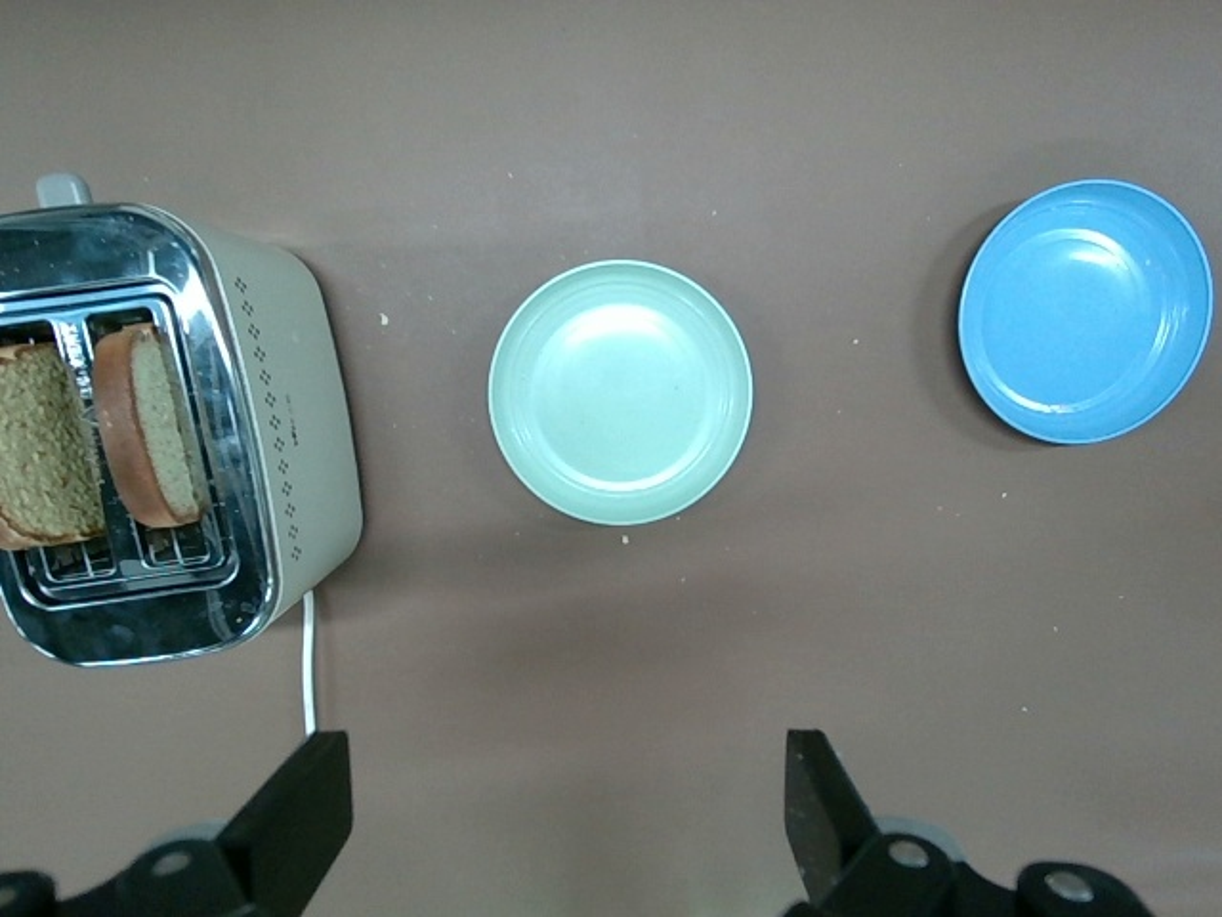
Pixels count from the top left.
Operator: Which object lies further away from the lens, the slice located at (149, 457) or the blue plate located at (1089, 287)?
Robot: the blue plate
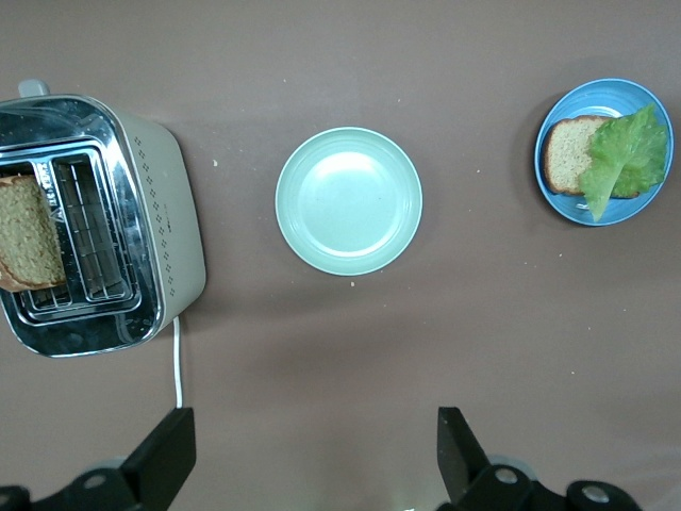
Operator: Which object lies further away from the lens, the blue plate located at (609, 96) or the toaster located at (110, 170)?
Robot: the blue plate
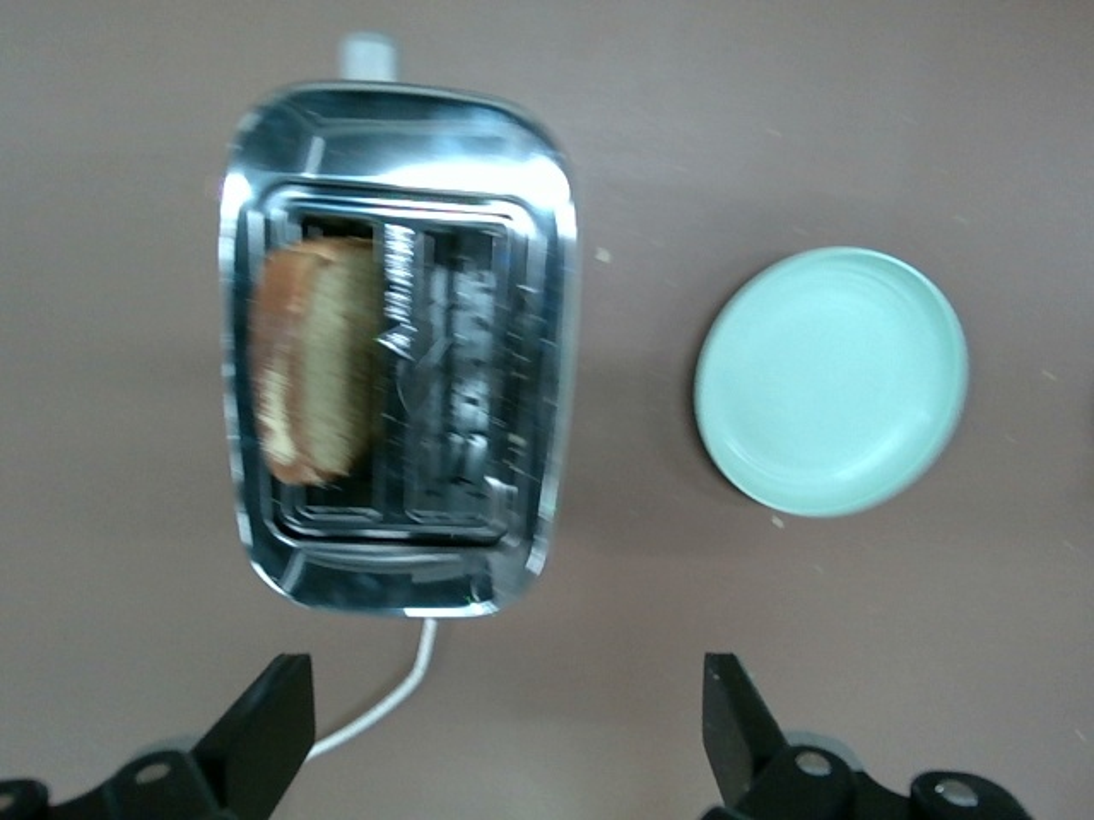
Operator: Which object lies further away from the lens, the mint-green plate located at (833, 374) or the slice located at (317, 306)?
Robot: the mint-green plate
